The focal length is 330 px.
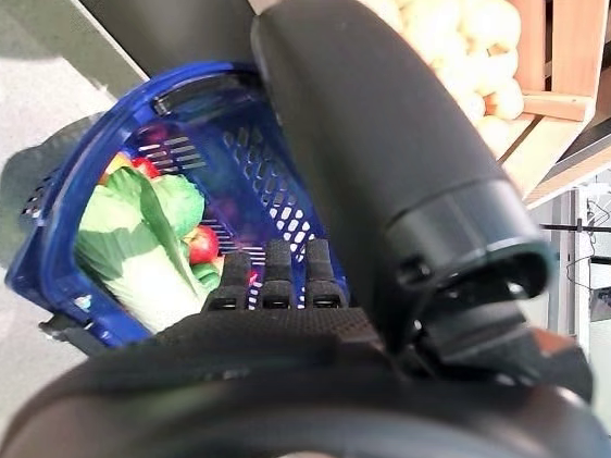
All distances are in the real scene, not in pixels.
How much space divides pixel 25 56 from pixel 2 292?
0.298m

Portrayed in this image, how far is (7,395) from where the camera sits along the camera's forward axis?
1.417 ft

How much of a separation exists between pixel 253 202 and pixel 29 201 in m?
0.282

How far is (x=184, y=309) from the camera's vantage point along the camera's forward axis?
0.365m

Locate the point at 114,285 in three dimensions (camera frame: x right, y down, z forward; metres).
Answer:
(-0.188, 0.055, 0.329)

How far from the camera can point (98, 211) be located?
1.011 ft

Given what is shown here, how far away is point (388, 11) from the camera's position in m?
0.225

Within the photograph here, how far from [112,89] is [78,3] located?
0.389ft

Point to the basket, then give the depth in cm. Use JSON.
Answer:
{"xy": [270, 171], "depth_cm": 43.5}

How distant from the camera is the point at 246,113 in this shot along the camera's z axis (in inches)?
14.87

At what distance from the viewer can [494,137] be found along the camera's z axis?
0.505 m

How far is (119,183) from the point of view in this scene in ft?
1.125

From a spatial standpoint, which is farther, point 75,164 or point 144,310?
point 144,310

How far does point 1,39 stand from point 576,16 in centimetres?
70.4

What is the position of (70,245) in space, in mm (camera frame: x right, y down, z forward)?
(-147, 10, 208)

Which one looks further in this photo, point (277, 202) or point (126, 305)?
point (277, 202)

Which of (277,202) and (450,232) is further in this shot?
(277,202)

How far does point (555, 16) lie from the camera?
406mm
